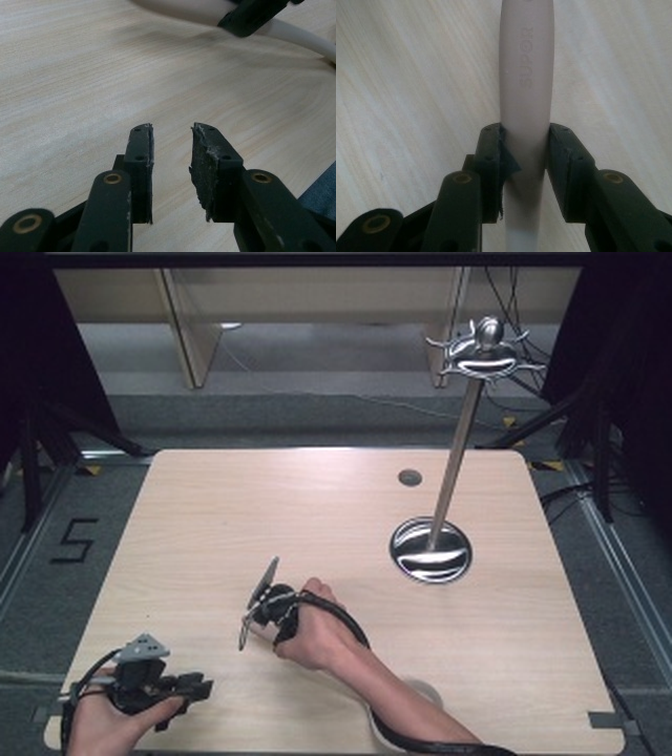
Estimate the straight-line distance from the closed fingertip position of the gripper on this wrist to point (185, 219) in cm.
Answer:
5.6

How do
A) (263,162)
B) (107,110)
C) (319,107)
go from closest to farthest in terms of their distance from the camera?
(107,110), (263,162), (319,107)

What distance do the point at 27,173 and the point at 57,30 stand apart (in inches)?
3.92

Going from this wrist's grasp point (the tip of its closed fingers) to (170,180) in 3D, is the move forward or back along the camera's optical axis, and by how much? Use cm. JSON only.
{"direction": "forward", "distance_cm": 3.0}

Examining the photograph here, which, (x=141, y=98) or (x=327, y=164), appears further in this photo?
(x=327, y=164)

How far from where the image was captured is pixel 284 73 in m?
0.22

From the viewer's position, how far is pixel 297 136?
0.20m

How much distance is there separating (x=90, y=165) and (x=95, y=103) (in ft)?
0.13

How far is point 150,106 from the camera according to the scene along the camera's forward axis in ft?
0.52

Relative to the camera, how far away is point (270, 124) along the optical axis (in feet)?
0.63

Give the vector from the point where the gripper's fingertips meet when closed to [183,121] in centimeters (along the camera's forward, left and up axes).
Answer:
(4.9, -0.8, 1.1)

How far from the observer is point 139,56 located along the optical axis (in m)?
0.17

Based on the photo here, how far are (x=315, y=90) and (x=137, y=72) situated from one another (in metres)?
0.18

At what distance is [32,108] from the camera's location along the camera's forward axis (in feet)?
0.42

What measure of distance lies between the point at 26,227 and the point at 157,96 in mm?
123

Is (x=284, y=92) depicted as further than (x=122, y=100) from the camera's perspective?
Yes

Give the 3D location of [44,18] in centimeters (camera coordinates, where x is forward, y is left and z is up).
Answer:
(15.3, 8.6, 7.5)

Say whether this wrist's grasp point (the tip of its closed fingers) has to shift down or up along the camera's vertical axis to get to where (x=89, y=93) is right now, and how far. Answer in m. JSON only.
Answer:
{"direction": "up", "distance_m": 0.029}

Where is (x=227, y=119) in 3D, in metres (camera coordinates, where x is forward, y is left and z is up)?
(0.178, -0.045, 0.005)

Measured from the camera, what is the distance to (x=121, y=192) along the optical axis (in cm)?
6.2

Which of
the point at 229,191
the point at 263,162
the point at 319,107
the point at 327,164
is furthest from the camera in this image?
the point at 319,107

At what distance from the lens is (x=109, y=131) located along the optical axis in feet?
0.46

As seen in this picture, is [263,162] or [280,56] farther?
[280,56]

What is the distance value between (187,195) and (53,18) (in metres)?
0.15

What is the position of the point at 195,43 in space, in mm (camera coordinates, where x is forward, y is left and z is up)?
(195, -23, 70)

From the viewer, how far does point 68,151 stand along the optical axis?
12.8 centimetres

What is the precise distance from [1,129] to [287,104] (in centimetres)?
21.6
